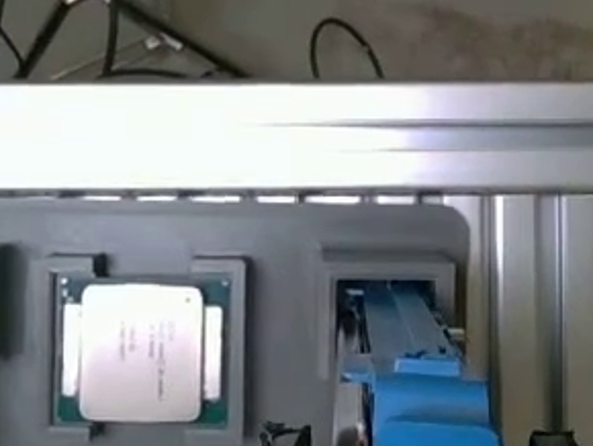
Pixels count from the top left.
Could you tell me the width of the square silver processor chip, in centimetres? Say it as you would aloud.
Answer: Four centimetres.
